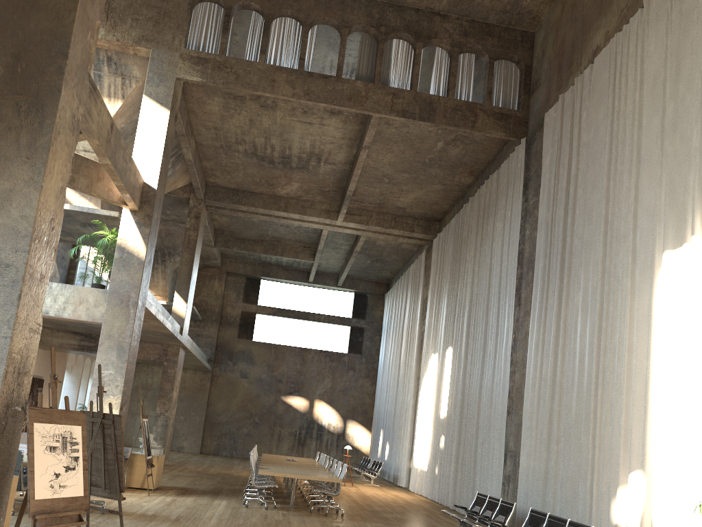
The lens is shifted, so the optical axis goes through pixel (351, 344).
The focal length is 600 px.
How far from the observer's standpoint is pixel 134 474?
499 inches

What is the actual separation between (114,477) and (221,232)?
62.5ft

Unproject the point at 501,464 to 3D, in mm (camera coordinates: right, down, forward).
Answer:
(3144, 2487, 12588)

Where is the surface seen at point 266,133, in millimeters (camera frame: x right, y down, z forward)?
(-2284, -5702, 16253)

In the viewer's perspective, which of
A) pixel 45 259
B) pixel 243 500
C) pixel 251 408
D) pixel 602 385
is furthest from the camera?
pixel 251 408

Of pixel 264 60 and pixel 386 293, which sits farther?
pixel 386 293

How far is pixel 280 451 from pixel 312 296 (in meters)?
31.7

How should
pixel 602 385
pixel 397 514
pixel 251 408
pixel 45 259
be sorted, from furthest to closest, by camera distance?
pixel 251 408 > pixel 397 514 > pixel 602 385 > pixel 45 259

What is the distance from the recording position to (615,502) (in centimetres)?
834

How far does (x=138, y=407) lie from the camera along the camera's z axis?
91.1ft

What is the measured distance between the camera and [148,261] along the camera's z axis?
12694 millimetres

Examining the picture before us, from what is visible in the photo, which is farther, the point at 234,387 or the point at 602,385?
the point at 234,387

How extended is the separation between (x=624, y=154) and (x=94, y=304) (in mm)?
10307

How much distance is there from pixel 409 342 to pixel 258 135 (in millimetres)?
9680

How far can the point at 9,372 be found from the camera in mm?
5388

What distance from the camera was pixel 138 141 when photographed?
41.7ft

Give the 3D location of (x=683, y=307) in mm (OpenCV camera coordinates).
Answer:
(4109, -469, 7453)

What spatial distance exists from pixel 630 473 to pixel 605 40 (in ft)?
25.3

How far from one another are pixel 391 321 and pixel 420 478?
992 centimetres

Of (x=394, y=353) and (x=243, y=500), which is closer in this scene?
(x=243, y=500)

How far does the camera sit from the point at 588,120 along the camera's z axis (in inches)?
419

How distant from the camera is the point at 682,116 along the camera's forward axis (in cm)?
799

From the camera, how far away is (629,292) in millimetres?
8616
